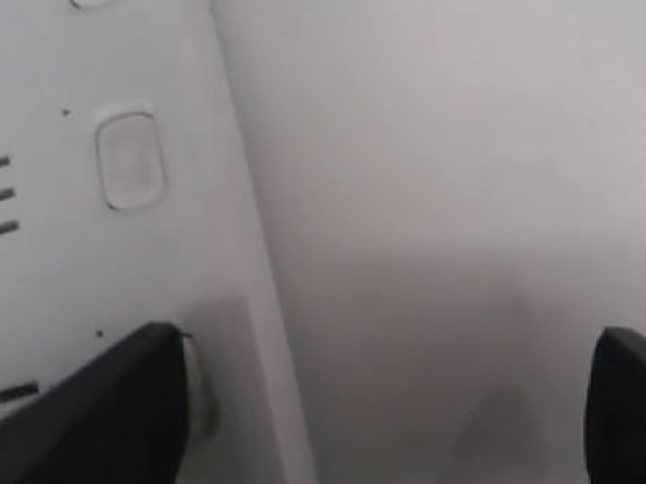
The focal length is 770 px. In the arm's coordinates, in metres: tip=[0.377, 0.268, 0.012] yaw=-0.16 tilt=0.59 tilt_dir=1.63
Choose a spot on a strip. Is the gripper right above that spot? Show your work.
Strip: at (36, 97)
Going straight down, the gripper lands at: (404, 413)
Error right in the picture ≈ -0.067 m
Error up in the picture ≈ 0.056 m
Picture right, in the arm's axes = (cos(yaw), sin(yaw)) = (cos(-0.16), sin(-0.16)) = (0.987, -0.159)
Picture up, in the arm's axes = (-sin(yaw), cos(yaw)) = (0.159, 0.987)
Move = error right × picture right + error up × picture up = -0.067 × (0.987, -0.159) + 0.056 × (0.159, 0.987) = (-0.057, 0.066) m
New position = tip + move = (0.377, 0.268) + (-0.057, 0.066) = (0.320, 0.334) m
Distance to move = √((-0.057)² + 0.066²) = 0.087 m
Lined up (within 0.02 m)? 0.087 ≥ 0.02, so no
